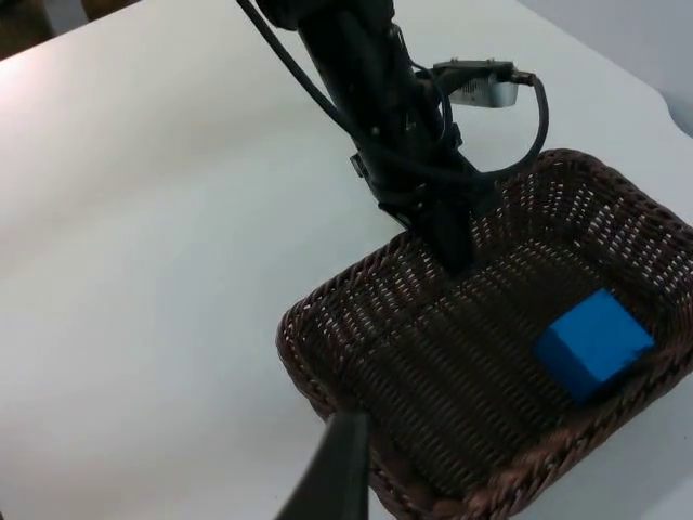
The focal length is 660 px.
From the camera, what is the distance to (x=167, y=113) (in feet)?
2.20

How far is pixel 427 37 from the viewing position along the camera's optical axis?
0.74m

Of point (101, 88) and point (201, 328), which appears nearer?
point (201, 328)

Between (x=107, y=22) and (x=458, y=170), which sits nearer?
(x=458, y=170)

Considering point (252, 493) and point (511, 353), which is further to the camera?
point (511, 353)

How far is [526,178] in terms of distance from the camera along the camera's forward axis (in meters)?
0.51

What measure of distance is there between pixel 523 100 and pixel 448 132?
30.4cm

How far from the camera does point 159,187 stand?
61.4 cm

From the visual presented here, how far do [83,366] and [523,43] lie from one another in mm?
556

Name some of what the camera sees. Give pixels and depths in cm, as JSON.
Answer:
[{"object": "basket", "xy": [326, 379], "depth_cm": 44.5}, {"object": "blue block", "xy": [595, 345], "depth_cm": 44.6}]

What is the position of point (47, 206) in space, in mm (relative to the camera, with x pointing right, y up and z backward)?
(-270, 66, -602)

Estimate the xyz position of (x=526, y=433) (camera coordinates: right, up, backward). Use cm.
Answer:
(12.7, -10.9, -46.7)

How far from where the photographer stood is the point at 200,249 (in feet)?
1.88

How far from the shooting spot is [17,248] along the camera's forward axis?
576mm

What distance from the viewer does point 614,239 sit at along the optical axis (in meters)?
0.53

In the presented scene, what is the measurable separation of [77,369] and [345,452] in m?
0.46

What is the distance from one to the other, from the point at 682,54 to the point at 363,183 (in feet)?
1.08

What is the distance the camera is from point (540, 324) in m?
0.52
